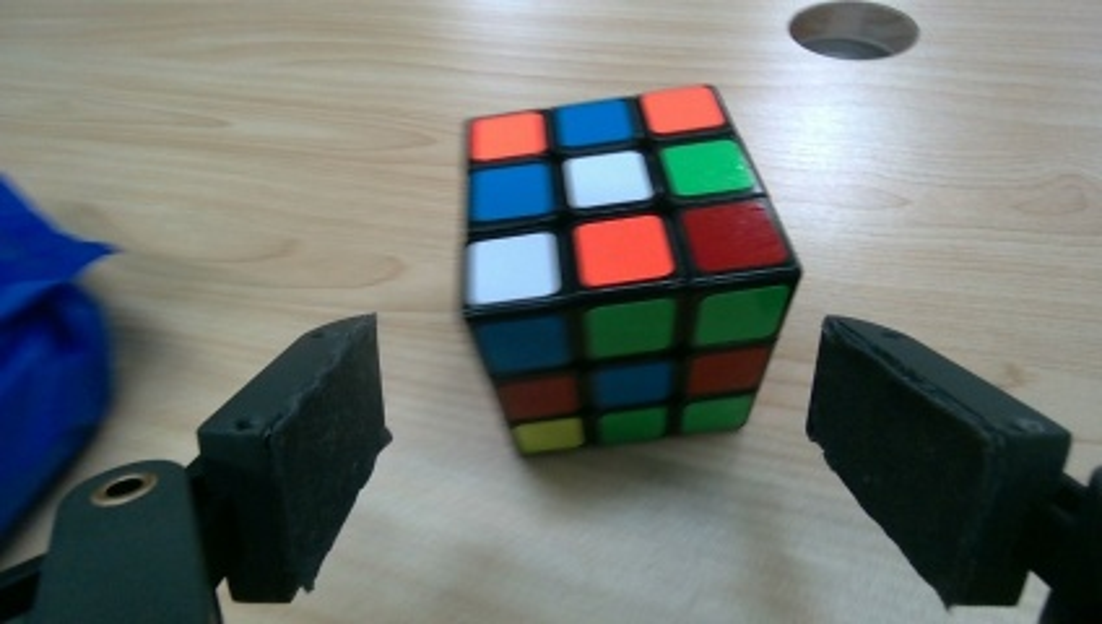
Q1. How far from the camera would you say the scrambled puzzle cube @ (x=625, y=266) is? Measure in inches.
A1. about 3.6 in

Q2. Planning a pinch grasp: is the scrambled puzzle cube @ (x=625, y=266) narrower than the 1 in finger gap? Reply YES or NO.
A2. NO

